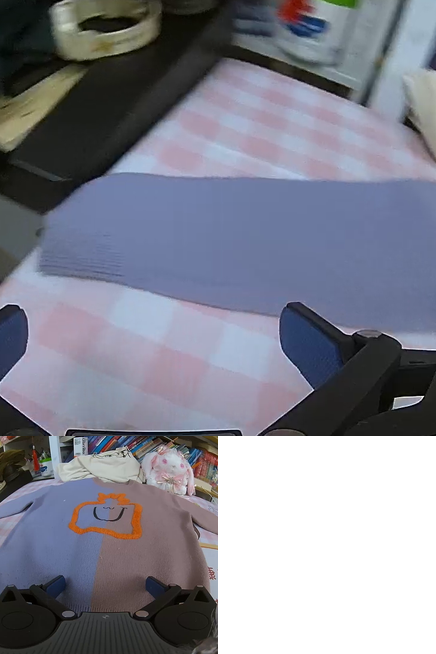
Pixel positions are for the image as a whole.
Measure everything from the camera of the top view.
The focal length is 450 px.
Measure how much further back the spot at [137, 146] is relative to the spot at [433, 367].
22.3 cm.
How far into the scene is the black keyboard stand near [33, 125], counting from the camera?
27.8 cm.
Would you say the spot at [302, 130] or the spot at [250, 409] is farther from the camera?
The spot at [302, 130].
